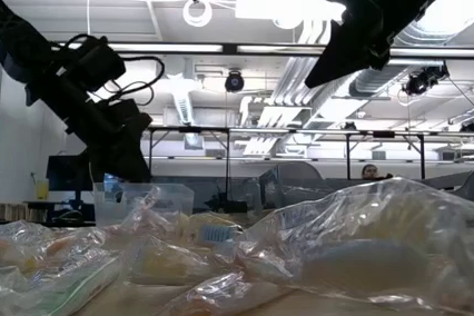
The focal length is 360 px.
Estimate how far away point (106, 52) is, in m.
0.563
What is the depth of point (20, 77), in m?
0.521
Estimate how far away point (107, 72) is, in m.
0.567
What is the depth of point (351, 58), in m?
0.418
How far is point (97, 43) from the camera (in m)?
0.571
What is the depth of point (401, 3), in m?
0.388
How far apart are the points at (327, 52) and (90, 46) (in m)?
0.359
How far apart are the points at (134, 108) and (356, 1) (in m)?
0.371
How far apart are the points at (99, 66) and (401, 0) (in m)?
0.409
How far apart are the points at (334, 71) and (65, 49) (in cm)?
36.9
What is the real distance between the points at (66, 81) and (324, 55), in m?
0.357
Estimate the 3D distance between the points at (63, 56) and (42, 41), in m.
0.031
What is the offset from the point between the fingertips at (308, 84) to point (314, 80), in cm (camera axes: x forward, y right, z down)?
-1.0, 0.4, -0.1
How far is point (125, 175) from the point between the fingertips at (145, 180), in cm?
3.4
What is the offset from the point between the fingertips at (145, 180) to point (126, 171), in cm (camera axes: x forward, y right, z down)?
-0.3, -3.1, -1.5
